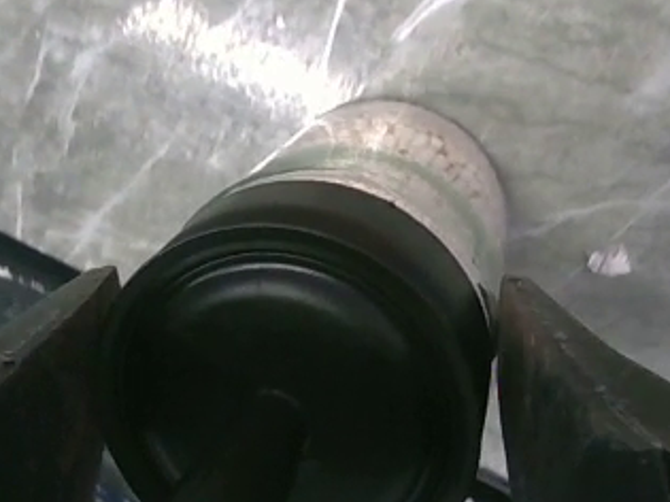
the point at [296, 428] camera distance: 4.9 in
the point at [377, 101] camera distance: 8.6 in
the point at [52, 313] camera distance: 4.6 in
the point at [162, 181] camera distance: 9.6 in
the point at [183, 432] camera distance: 5.3 in
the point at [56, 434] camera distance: 3.5 in
